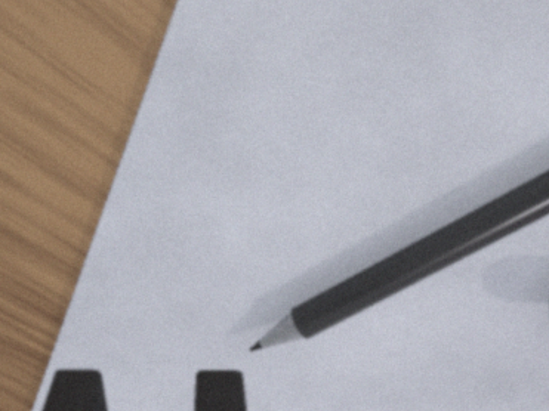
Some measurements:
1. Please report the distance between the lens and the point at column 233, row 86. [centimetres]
13.6 centimetres
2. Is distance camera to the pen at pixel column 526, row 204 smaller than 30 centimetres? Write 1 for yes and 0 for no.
1
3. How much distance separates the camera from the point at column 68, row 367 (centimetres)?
18.1 centimetres
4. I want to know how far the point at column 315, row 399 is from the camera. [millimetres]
196 millimetres
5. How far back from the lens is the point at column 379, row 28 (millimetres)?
131 millimetres
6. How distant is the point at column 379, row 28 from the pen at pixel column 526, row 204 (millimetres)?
49 millimetres
